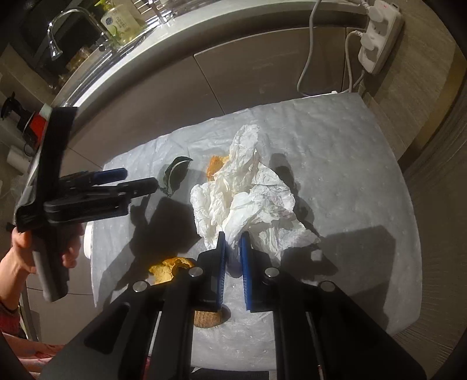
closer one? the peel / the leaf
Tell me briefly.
Weighing the peel against the leaf for camera distance, the nearer is the peel.
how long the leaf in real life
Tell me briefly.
In real life, the leaf is about 6.5cm long.
